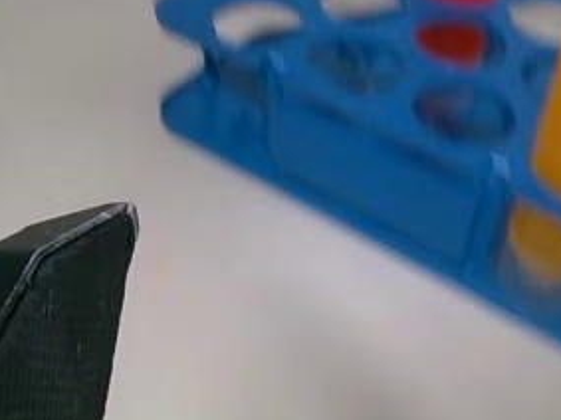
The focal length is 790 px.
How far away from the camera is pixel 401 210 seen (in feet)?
0.721

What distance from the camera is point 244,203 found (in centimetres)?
24.7

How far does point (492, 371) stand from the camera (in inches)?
8.06

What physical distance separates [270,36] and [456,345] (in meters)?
0.108

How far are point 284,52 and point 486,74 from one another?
0.059m

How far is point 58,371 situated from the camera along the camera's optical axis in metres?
0.077

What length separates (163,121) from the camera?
270 millimetres

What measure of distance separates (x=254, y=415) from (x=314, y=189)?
7.4cm

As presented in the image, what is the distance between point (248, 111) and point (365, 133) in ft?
0.227

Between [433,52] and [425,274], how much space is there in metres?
0.069

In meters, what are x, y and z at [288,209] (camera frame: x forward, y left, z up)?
(0.245, -0.003, 0.001)

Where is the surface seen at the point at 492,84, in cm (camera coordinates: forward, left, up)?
(21.8, -6.0, 3.6)

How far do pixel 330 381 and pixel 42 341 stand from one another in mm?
135

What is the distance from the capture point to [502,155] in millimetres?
196

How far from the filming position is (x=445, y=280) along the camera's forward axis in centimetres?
22.6

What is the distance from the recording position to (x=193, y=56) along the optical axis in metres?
0.301

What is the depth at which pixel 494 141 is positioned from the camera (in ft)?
0.674

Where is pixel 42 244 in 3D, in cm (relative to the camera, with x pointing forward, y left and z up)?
(7.9, 2.3, -0.3)
